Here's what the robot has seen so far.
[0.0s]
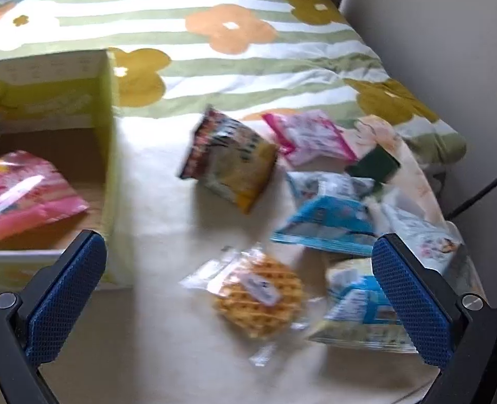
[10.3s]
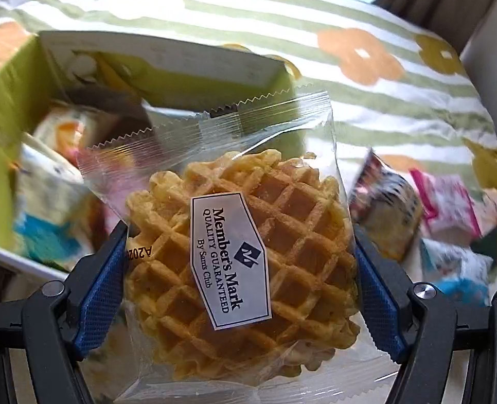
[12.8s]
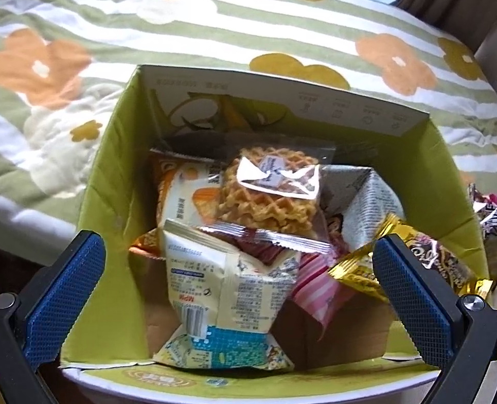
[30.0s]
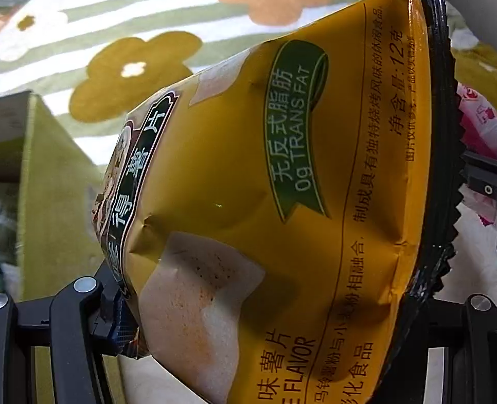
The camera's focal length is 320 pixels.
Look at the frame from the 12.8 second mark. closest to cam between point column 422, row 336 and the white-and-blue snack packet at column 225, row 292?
The nearer one is point column 422, row 336.
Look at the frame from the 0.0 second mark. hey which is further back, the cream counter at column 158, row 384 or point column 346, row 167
Point column 346, row 167 is farther.
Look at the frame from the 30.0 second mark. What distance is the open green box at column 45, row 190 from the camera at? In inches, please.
6.7 in from the camera.
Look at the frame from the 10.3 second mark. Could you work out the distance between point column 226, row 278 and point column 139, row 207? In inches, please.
Straight line: 1.6 in.
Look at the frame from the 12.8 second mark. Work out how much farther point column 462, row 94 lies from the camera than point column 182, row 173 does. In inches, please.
Point column 462, row 94 sits 21.5 in further back.
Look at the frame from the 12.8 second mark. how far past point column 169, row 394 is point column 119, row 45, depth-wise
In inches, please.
Around 20.4 in deeper.
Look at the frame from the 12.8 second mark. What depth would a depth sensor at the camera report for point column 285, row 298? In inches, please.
It's about 8.9 in away.
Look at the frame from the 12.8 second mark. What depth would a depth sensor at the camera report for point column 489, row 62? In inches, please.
That's 42.2 in.
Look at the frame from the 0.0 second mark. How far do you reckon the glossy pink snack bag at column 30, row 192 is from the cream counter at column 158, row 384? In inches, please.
approx 9.7 in
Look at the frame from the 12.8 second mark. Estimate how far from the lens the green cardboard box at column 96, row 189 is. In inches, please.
Close to 8.0 in.
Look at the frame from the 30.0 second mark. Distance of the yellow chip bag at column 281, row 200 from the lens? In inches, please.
Somewhere near 2.5 in.
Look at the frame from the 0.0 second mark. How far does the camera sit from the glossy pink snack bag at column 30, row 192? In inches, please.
It's roughly 11.5 in from the lens.
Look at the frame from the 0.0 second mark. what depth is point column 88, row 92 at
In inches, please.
Around 14.3 in.
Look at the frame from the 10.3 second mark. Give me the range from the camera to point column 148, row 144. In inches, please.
About 5.3 in from the camera.
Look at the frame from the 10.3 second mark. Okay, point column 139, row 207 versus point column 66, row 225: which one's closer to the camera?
Pretty sure it's point column 139, row 207.
